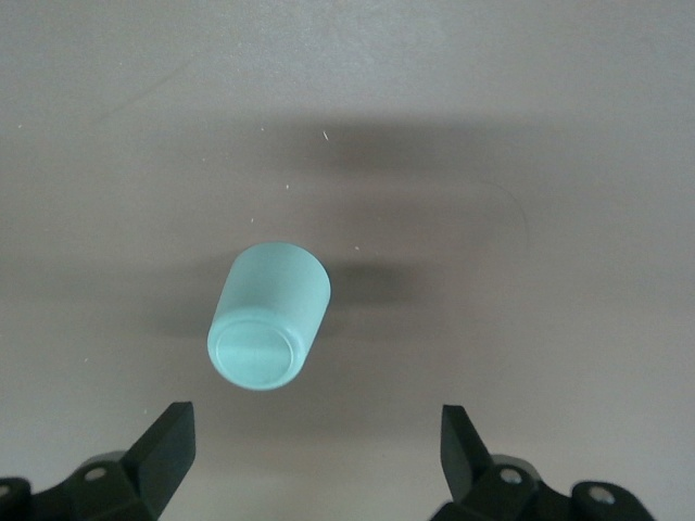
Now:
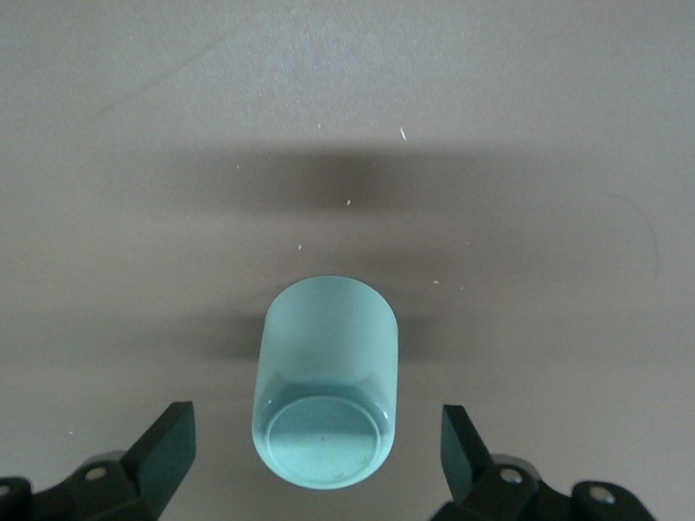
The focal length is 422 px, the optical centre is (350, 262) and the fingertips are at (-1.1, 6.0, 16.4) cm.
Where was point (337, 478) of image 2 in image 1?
[266, 380]
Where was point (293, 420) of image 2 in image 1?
[234, 339]
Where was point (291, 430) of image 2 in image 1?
[233, 346]
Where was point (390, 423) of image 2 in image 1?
[301, 346]
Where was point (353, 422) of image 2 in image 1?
[274, 342]
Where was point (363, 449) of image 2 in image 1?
[282, 361]
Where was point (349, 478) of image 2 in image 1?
[274, 380]
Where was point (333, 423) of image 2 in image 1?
[262, 342]
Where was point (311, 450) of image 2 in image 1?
[247, 361]
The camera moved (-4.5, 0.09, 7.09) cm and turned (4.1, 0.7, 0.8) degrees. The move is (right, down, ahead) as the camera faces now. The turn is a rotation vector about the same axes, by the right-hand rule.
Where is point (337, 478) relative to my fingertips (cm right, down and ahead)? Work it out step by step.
In image 1: (266, 380)
Lens distortion: small
With the camera's turn undone = (266, 380) rotated by (-4.1, -0.7, -0.8) degrees = (261, 415)
Parallax in x = 261 − 337 = -76 px
Pixels from centre = 261 − 350 = -89 px
Depth = (focal length × move right − pixels from centre × move ahead) / parallax = (422 × (-4.5) − (-89) × 7.09) / (-76) = (-1899 − (-631.01)) / (-76) = -1267.99 / (-76) = 16.7 cm
Right of the camera = (x − centre x) × depth / focal length = (337 − 350) × 16.7 / 422 = -0.5 cm
Down from the camera = (y − centre y) × depth / focal length = (478 − 262) × 16.7 / 422 = 8.5 cm
From the fingertips = (right, down, depth) − fingertips = (-0.5, 8.5, 16.7) − (-1.1, 6.0, 16.4) = (0.6, 2.5, 0.3) cm
Between the fingers? no
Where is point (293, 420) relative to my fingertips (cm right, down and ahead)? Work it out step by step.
In image 1: (234, 339)
Lens distortion: small
With the camera's turn undone = (234, 339) rotated by (-4.1, -0.7, -0.8) degrees = (228, 373)
Parallax in x = 228 − 293 = -65 px
Pixels from centre = 228 − 350 = -122 px
Depth = (focal length × move right − pixels from centre × move ahead) / parallax = (422 × (-4.5) − (-122) × 7.09) / (-65) = (-1899 − (-864.98)) / (-65) = -1034.02 / (-65) = 15.9 cm
Right of the camera = (x − centre x) × depth / focal length = (293 − 350) × 15.9 / 422 = -2.1 cm
Down from the camera = (y − centre y) × depth / focal length = (420 − 262) × 15.9 / 422 = 6.0 cm
From the fingertips = (right, down, depth) − fingertips = (-2.1, 6.0, 15.9) − (-1.1, 6.0, 16.4) = (-1.0, 0.0, -0.5) cm
Between the fingers? yes
